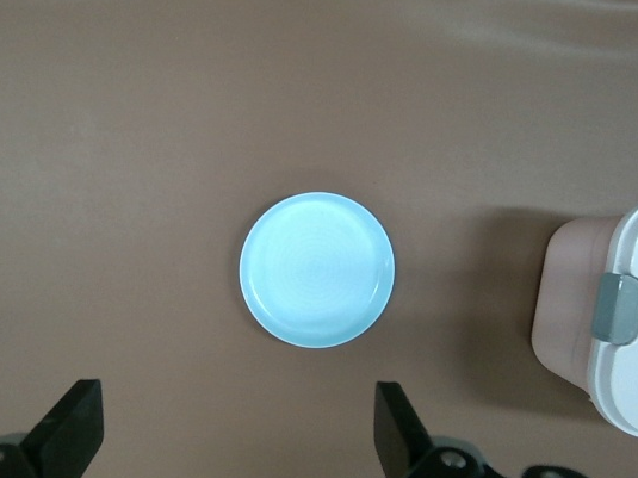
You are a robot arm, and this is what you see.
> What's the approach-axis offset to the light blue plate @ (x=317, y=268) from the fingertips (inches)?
approx. 15.8 in
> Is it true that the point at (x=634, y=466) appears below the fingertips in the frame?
yes
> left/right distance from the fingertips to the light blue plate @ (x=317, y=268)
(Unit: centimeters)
right 7.1 cm
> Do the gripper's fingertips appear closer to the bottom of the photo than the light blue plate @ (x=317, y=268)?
yes
